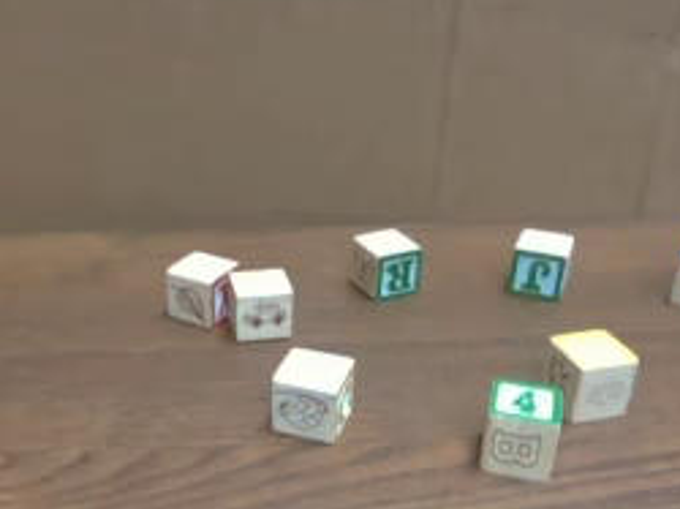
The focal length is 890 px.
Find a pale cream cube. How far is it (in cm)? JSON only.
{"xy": [314, 374], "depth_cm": 39.6}
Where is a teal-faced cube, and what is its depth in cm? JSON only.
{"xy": [545, 249], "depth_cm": 50.7}
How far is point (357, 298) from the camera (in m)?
0.523
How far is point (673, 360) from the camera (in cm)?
45.6
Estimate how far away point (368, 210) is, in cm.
62.6
